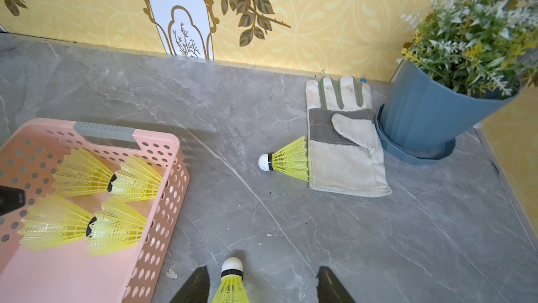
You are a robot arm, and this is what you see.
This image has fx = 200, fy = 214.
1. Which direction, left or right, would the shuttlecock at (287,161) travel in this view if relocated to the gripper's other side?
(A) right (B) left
B
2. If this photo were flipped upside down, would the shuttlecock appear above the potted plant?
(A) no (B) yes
B
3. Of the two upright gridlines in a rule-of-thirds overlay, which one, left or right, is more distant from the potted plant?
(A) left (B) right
A
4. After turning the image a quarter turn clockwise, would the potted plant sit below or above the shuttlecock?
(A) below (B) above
A
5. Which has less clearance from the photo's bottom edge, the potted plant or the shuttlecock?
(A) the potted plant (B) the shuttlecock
B
